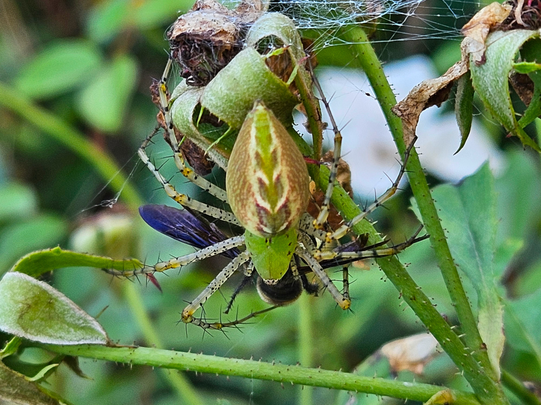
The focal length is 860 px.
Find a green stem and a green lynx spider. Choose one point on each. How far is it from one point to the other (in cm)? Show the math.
Green stem: at (427, 212), depth ≈ 8.1 cm
Green lynx spider: at (271, 233), depth ≈ 8.1 cm
Gap in the image plane ≈ 1.5 cm
Depth gap = 8.1 - 8.1 = 0.0 cm
Total distance = √(gap in the image plane² + depth gap²) = √(1.5² + 0.0²) = 1.5 cm
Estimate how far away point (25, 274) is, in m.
0.086
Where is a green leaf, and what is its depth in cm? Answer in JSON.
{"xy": [476, 248], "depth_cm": 9.4}
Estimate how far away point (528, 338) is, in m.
0.113
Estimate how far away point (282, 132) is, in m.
0.076
